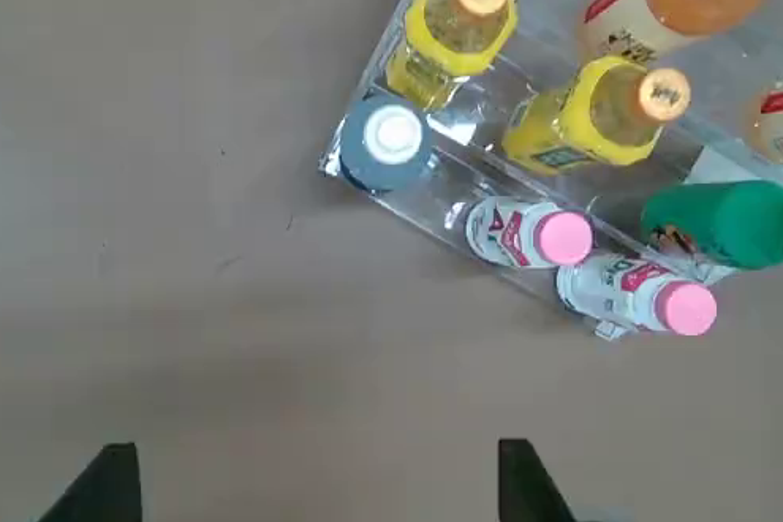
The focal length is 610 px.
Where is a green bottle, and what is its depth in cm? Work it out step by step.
Position in the image: (736, 225)
Endpoints: (750, 181), (750, 269)
Size in the image = 269 − 181 = 88 px
Real size ≈ 6.3 cm
Distance from the camera = focal length × real size / size in the image = 610 × 6.3 / 88 = 43.7 cm
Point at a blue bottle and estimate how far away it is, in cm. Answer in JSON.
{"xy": [385, 139], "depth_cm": 41.0}
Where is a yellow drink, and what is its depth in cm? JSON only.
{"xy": [459, 30], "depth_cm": 34.7}
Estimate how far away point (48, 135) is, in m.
0.616
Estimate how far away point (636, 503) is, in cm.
65.8
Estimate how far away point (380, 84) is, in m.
0.537
